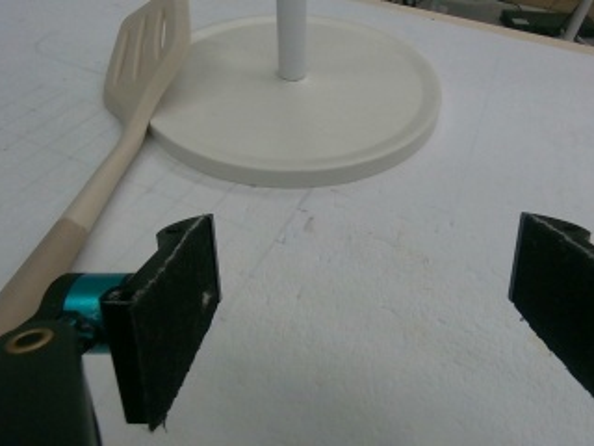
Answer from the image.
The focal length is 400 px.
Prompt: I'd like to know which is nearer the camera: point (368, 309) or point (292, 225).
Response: point (368, 309)

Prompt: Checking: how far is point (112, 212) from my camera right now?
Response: 211 millimetres

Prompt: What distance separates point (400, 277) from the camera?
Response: 182 millimetres

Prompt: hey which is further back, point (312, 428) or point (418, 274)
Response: point (418, 274)

